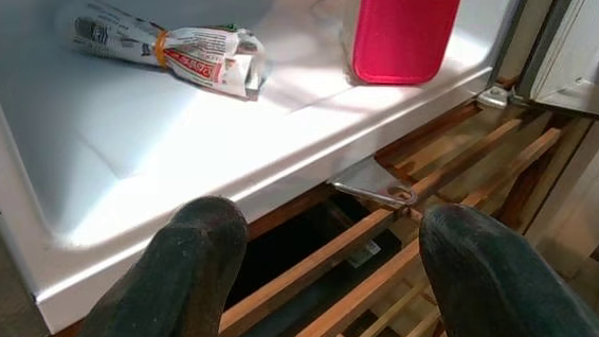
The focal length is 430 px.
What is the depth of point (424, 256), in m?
0.100
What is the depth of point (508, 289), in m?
0.064
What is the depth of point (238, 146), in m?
0.218
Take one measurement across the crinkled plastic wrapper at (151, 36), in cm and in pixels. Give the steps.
Real span ≈ 14.1 cm
Opposite edges: (60, 10), (263, 69)
Span in pixels = √((263 - 60)² + (69 - 10)²) = 211 px
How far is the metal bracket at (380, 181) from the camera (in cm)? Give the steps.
Real span ≈ 4.4 cm
Opposite edges: (345, 170), (414, 192)
Span in pixels = √((414 - 345)² + (192 - 170)²) = 72 px
Distance from the camera = focal length · real span / span in pixels = 430 · 4.4 / 72 = 26.3 cm
